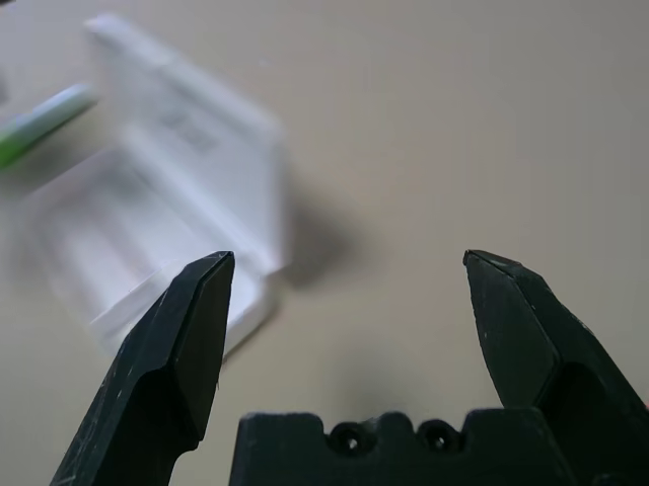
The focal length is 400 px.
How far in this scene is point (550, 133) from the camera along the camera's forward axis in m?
0.252

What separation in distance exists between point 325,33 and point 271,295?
0.872 ft

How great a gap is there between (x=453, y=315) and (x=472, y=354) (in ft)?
0.068

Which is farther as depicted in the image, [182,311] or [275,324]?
[275,324]

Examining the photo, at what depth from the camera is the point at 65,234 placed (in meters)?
0.276

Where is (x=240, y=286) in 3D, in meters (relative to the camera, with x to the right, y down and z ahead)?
(-0.044, 0.024, 0.224)

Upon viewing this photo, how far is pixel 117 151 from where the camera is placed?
31.9 centimetres

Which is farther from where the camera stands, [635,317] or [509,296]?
[635,317]

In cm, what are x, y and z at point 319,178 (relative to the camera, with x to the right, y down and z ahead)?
(0.1, -4.3, 26.6)

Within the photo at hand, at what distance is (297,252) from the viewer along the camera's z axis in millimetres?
237

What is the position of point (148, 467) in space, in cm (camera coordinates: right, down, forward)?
(-3.1, 4.1, 7.2)

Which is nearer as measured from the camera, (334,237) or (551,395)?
(551,395)

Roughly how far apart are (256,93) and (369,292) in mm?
207

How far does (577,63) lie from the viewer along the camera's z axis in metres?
0.285

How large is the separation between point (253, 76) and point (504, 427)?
0.345 meters

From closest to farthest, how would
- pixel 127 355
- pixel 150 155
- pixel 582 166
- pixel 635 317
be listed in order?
pixel 127 355, pixel 635 317, pixel 582 166, pixel 150 155

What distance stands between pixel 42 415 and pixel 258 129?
0.606 ft

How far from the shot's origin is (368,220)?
241 millimetres

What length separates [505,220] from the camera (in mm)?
221

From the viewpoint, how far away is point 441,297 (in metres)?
0.204

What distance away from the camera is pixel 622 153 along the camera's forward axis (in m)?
0.233

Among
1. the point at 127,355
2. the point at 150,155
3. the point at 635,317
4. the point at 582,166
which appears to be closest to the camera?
the point at 127,355

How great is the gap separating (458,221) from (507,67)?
149 millimetres
